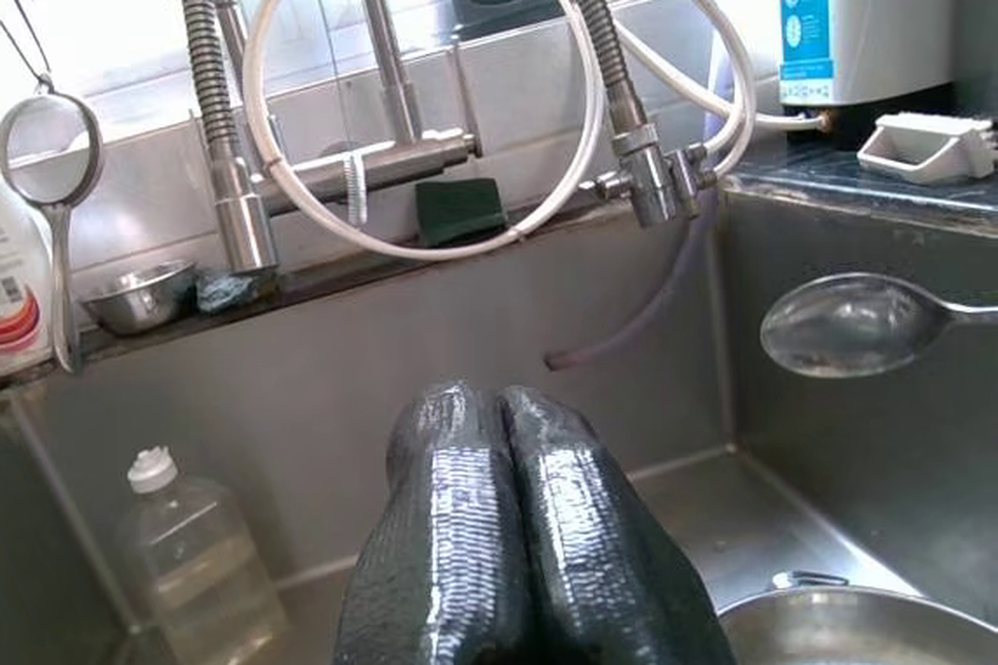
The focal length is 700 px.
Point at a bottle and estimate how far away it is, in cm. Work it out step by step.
Pixel: (194, 566)
Endpoints: (145, 582), (250, 536)
Size in the image = sqrt((250 - 145)^2 + (582 - 536)^2) = 115 px
Physical size: about 7.5 cm
Depth = focal length * physical size / size in the image = 700 * 7.5 / 115 = 45.7 cm
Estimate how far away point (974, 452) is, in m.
0.335
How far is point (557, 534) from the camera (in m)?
0.064
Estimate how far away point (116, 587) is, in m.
0.536
